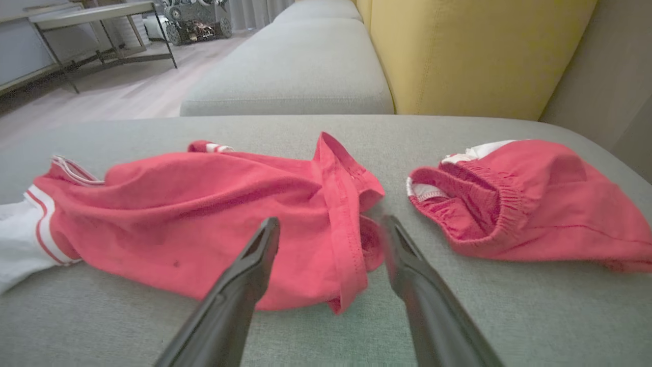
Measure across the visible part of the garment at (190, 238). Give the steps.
True size: about 12.7 cm
Endpoints: (188, 295), (196, 142)
Size in the image = sqrt((196 - 188)^2 + (295 - 142)^2) = 153 px
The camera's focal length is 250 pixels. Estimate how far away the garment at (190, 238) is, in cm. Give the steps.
Distance from the camera = focal length * true size / size in the image = 250 * 12.7 / 153 = 20.8 cm
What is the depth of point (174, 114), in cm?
136.9
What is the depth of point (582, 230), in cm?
18.7
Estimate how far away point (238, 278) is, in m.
0.076
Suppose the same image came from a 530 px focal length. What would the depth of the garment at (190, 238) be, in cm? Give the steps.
Distance from the camera = focal length * true size / size in the image = 530 * 12.7 / 153 = 44.0 cm
